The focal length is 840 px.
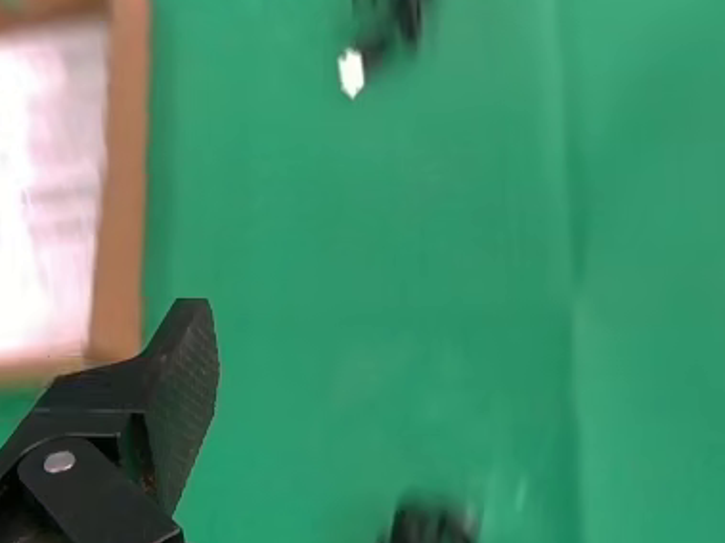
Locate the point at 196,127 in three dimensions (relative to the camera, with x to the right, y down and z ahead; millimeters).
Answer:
(-91, -80, 474)

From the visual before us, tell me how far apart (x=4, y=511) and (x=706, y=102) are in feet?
1.255

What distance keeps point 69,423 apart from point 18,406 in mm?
374

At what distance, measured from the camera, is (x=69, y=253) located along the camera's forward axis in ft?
1.559

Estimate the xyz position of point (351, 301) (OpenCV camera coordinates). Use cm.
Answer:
(-0.5, 1.5, 42.6)

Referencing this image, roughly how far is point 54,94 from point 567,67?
29.6 cm

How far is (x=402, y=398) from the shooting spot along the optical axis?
40.7 centimetres

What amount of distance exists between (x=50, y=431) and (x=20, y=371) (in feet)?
1.155

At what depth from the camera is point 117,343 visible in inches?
17.33

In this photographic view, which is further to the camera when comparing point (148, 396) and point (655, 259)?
point (655, 259)

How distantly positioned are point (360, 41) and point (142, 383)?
0.361m

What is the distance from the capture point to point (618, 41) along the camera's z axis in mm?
421

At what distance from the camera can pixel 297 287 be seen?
1.428 ft

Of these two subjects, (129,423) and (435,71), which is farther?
(435,71)

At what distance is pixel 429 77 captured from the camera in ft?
1.455

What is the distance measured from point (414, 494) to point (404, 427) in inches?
1.26

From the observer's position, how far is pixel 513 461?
1.271 ft

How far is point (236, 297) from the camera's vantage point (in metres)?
0.443

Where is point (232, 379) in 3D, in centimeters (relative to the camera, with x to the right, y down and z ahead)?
(-6.5, 5.5, 43.3)

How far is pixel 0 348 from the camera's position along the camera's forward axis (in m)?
0.472
